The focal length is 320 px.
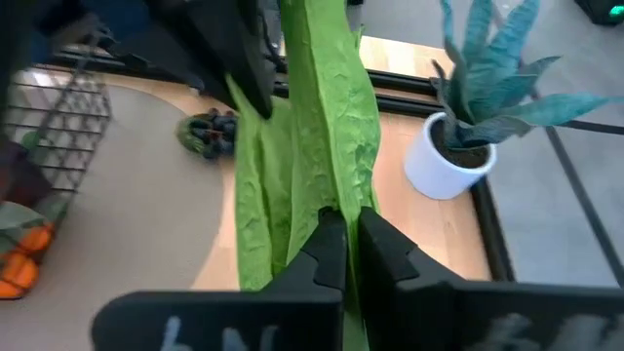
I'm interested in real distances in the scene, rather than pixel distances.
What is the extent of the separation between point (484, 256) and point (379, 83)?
308mm

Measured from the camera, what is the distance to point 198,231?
361mm

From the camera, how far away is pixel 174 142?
1.380 feet

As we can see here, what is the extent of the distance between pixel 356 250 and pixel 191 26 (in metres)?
0.13

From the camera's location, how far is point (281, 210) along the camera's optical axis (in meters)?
0.14

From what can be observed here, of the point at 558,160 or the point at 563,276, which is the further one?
the point at 558,160

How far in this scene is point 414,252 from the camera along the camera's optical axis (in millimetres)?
73

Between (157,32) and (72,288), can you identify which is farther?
(72,288)

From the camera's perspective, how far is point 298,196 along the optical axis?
12.0cm

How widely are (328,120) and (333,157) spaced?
0.01 meters

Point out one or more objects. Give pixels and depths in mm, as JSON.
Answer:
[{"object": "pods", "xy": [331, 185], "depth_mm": 107}]

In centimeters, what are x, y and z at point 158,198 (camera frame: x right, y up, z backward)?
(-18.5, -2.7, -37.5)

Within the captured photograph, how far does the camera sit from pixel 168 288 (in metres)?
0.32

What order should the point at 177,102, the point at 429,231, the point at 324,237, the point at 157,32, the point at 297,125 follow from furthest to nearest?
the point at 177,102 → the point at 429,231 → the point at 157,32 → the point at 297,125 → the point at 324,237

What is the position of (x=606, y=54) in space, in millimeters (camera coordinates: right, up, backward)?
(2165, 895, -2299)

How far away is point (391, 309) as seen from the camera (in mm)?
62

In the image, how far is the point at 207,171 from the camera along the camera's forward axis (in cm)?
40.6

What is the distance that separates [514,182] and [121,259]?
1.64 m
